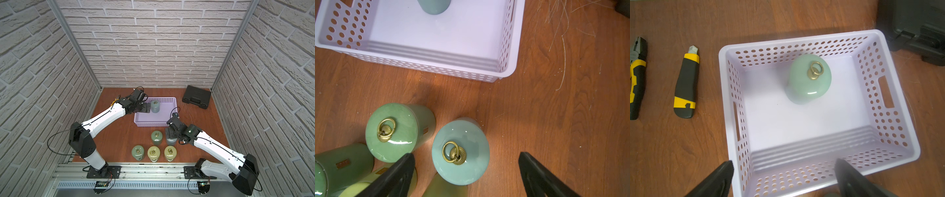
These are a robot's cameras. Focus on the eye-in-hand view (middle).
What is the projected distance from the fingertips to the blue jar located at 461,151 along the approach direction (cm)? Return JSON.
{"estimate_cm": 3.2}
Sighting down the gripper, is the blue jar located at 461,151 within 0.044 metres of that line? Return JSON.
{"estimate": true}
